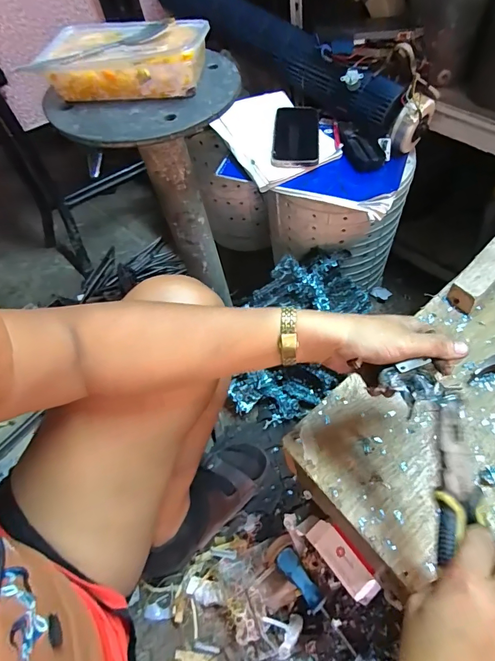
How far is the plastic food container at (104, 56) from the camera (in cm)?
41.7
